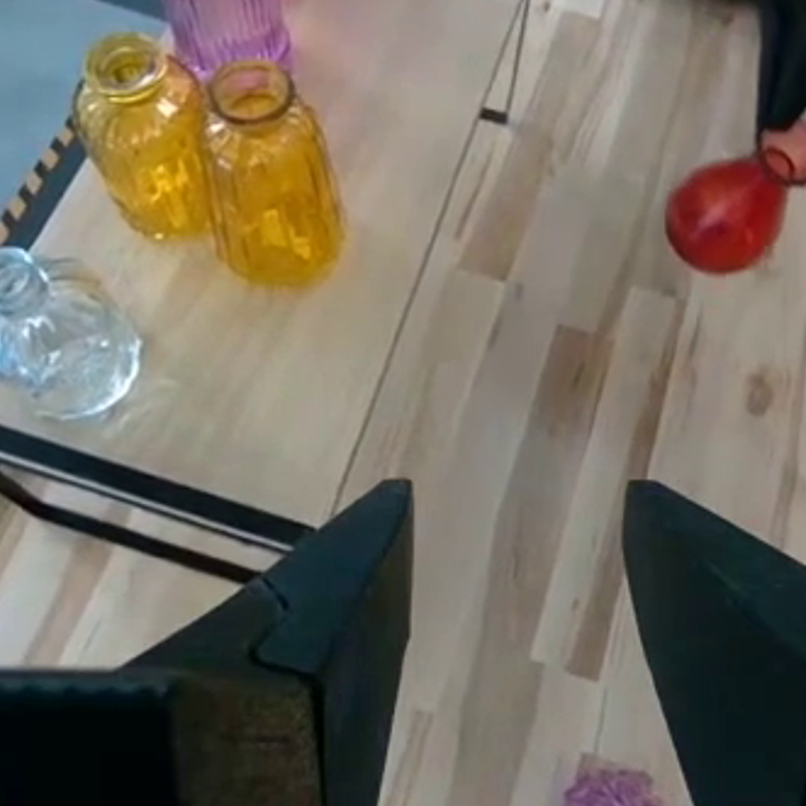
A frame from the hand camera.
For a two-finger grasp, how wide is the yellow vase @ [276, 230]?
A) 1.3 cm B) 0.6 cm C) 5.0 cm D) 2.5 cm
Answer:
C
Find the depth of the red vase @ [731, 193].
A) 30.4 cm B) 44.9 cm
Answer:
B
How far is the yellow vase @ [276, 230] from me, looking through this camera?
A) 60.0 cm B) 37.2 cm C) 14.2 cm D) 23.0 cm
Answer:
B
